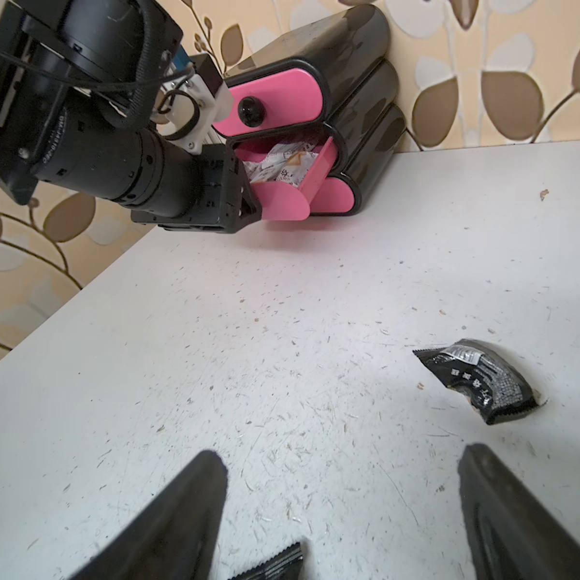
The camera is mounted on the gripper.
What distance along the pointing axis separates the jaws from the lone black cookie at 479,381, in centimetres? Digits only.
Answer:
10.8
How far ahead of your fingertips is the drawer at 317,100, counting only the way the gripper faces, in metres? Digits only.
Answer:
0.340
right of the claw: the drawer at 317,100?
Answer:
No
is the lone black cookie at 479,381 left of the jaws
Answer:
No
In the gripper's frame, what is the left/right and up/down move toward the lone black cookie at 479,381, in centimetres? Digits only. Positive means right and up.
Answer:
9.6, -6.6
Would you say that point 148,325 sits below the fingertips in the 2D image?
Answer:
No
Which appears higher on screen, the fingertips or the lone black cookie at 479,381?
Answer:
The lone black cookie at 479,381
